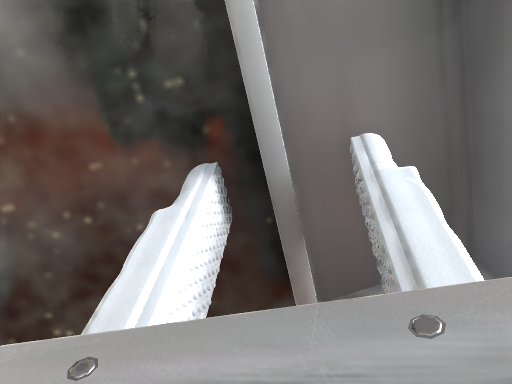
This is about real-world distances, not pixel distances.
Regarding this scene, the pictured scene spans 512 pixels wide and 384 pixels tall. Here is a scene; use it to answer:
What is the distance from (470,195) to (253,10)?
0.171 m

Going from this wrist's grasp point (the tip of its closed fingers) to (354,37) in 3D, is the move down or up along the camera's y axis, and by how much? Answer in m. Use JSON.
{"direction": "up", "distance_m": 0.066}

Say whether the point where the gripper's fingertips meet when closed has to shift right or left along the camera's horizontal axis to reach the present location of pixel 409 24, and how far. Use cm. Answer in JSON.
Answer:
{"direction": "right", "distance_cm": 6.0}

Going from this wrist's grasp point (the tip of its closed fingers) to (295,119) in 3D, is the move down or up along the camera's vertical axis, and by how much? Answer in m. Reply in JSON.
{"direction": "up", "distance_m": 0.030}

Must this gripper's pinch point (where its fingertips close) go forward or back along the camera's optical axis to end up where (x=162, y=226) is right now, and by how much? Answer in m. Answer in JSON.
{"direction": "back", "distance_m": 0.045}

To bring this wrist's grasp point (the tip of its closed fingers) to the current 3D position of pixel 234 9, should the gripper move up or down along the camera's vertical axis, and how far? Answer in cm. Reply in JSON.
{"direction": "up", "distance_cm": 5.0}

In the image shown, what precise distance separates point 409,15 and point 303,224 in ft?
0.371

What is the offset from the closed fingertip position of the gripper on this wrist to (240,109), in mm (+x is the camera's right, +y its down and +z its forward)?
(-20, -34, 44)

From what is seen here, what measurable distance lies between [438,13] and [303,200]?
0.360ft

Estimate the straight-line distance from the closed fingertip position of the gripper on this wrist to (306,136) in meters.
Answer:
0.059

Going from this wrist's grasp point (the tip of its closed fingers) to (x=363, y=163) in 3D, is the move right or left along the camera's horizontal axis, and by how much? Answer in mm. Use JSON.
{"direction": "right", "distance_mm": 21}

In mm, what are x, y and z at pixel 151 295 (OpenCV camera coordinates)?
(-23, 23, 109)

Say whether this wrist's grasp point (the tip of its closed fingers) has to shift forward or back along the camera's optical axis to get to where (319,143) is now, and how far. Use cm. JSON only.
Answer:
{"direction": "forward", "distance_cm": 5.6}

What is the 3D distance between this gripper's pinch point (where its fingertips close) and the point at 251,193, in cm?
6.2

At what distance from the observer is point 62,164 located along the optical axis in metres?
0.222

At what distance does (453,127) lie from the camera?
251 millimetres

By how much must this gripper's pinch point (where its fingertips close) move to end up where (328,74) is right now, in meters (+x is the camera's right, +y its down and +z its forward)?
(0.022, -0.050, 0.044)

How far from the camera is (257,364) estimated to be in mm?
66

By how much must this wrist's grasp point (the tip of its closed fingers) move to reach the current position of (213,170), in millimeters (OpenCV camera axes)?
(-28, -3, -9)

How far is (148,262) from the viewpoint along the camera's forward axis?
12.2cm
